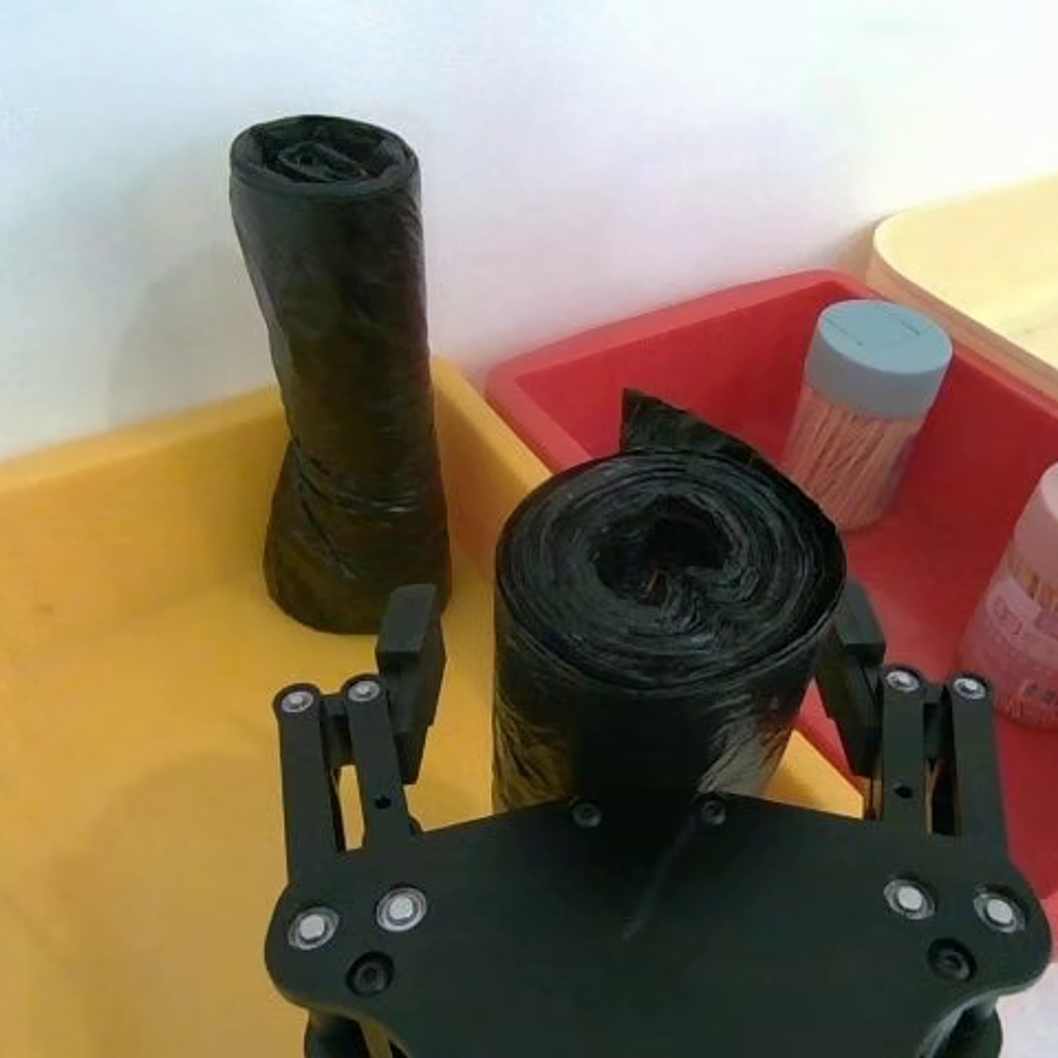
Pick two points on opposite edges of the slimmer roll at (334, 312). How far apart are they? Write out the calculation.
Real span ≈ 16.1 cm
Edge pixels: (319, 118), (359, 633)
Span in pixels = √((359 - 319)² + (633 - 118)²) = 517 px
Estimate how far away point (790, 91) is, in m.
0.345
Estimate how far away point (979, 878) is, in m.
0.111
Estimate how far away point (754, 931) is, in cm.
10.9
